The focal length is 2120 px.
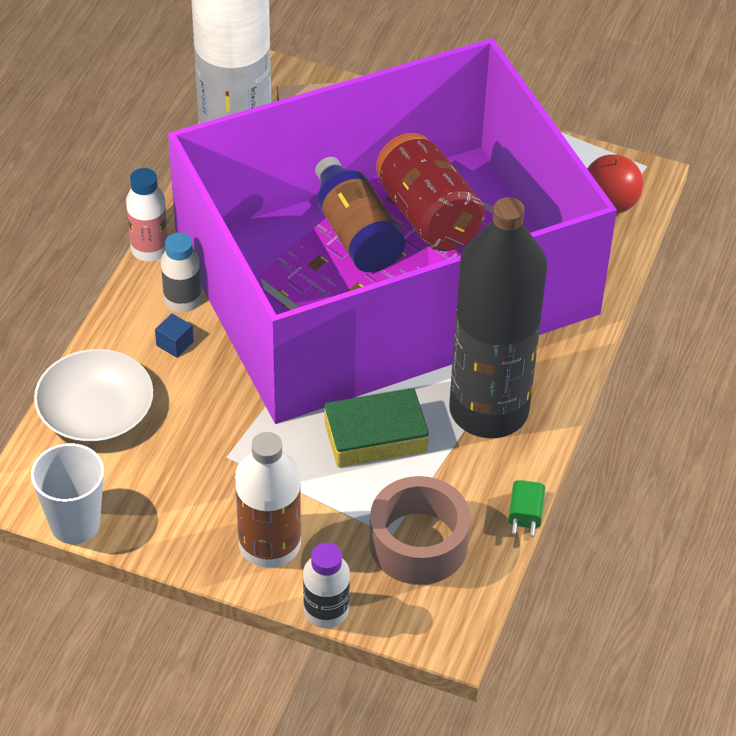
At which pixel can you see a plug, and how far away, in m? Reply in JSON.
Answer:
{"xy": [526, 505], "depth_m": 2.204}

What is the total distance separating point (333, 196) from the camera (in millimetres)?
2370

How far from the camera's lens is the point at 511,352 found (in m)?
2.182

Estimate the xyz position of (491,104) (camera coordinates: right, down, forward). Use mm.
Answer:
(145, -311, 2498)

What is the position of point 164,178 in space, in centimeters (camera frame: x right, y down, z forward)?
(-37.1, -34.5, 386.0)

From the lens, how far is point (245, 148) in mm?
2398

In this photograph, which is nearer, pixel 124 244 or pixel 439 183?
pixel 439 183

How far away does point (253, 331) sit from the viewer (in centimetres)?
225.6

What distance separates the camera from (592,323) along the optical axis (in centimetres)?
239.8

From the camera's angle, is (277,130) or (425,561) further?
(277,130)

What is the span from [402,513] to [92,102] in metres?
1.964

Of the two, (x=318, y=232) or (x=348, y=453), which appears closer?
(x=348, y=453)

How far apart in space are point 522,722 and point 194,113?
1.410 meters

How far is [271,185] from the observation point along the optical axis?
2.462 m

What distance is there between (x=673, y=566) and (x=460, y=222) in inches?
46.51

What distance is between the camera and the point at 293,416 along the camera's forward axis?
2.299 metres

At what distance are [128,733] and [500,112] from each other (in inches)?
46.21

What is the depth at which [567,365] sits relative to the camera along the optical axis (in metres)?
2.358
